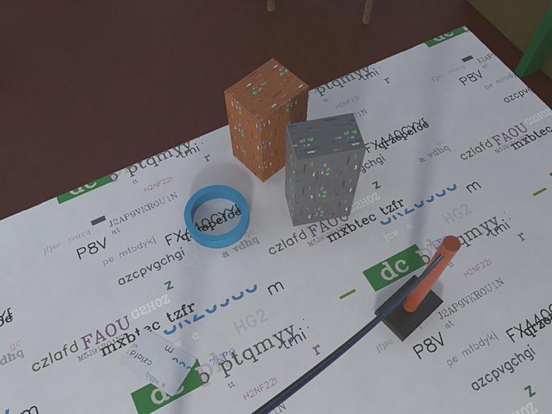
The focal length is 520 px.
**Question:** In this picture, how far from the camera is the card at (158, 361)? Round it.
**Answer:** 0.68 m

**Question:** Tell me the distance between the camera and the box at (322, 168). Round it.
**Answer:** 0.65 m

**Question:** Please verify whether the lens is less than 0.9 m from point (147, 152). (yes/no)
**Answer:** no

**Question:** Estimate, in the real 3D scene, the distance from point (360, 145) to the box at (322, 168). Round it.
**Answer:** 0.05 m

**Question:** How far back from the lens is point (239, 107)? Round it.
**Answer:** 0.71 m

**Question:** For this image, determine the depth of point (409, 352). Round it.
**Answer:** 0.68 m

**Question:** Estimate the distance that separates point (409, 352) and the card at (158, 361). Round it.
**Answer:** 0.33 m

